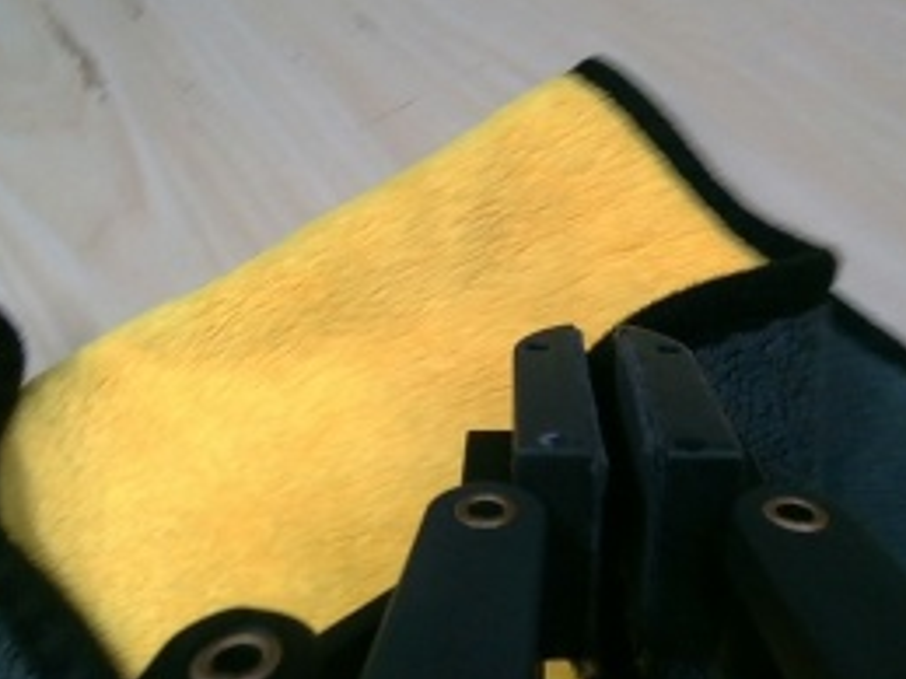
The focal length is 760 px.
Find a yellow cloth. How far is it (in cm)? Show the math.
Pixel: (236, 449)
Endpoints: (49, 576), (699, 203)
Span in the image = √((699 - 49)² + (576 - 203)²) = 749 px
Actual span ≈ 15.3 cm
Depth = focal length · actual span / span in the image = 760 · 15.3 / 749 = 15.5 cm
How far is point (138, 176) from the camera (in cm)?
21.0
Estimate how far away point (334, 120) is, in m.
0.221
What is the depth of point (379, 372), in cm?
16.0
